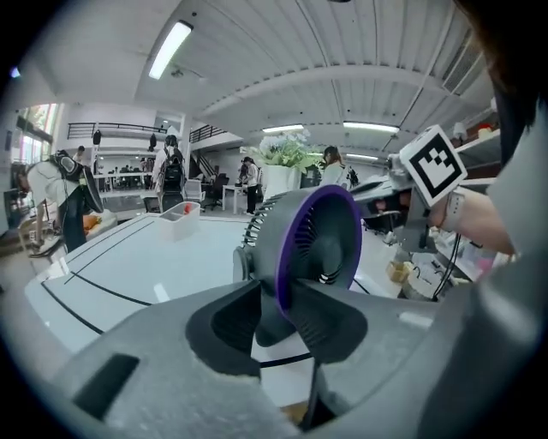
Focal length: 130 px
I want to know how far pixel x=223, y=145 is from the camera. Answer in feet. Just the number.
15.5
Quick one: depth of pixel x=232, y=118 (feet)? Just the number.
10.9
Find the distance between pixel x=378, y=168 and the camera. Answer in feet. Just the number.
14.8
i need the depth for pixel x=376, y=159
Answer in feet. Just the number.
14.5
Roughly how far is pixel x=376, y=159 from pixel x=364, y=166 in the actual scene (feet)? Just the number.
2.1
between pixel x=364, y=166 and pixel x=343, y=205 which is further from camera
pixel x=364, y=166
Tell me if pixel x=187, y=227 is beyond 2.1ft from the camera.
No.
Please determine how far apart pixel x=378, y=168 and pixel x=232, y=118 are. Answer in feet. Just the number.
19.4
